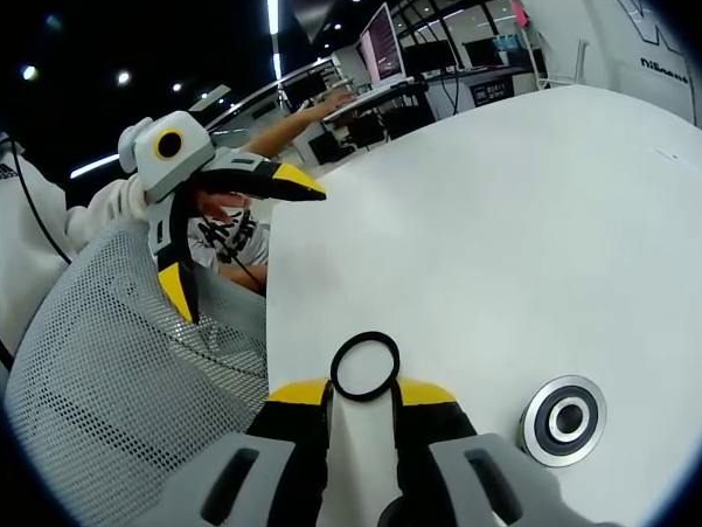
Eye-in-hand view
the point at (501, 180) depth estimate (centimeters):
21.6
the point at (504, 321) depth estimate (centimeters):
12.0
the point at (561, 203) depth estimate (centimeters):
15.4
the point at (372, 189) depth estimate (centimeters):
32.9
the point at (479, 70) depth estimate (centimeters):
135.6
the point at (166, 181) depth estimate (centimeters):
17.2
